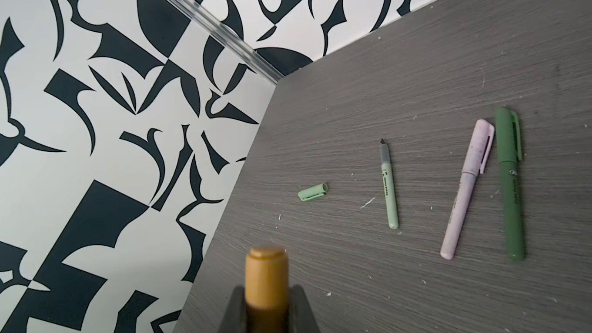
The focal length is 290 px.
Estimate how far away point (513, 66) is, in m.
0.316
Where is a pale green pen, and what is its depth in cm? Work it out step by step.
Pixel: (382, 147)
Edges: (382, 139), (394, 229)
Size in the image = √((394 - 382)² + (229 - 139)²) = 91 px
True size ≈ 11.8 cm
Depth = focal length · true size / size in the image = 290 · 11.8 / 91 = 37.6 cm
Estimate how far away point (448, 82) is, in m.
0.374
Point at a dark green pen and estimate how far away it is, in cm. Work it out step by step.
Pixel: (507, 127)
Edges: (505, 107), (519, 260)
Size in the image = √((519 - 505)² + (260 - 107)²) = 154 px
True size ≈ 13.5 cm
Depth = focal length · true size / size in the image = 290 · 13.5 / 154 = 25.4 cm
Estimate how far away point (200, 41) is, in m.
0.820
